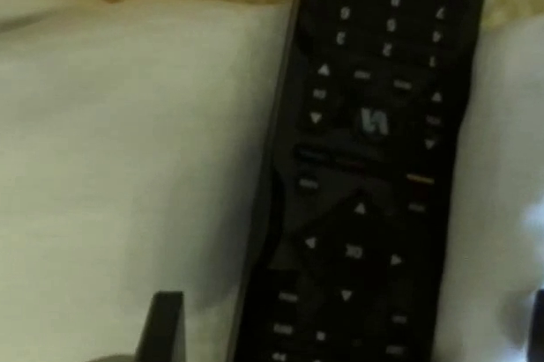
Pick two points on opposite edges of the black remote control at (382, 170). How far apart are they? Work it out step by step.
Actual size ≈ 5.2 cm
Edge pixels: (263, 151), (452, 182)
Apparent size = √((452 - 263)² + (182 - 151)²) = 192 px
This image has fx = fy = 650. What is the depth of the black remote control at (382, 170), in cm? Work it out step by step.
Distance from the camera = focal length · actual size / apparent size = 650 · 5.2 / 192 = 17.6 cm
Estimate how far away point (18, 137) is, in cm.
16.6
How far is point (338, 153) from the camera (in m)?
0.171
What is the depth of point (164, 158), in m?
0.170
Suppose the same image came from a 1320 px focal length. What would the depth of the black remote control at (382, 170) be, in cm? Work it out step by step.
Distance from the camera = focal length · actual size / apparent size = 1320 · 5.2 / 192 = 35.8 cm
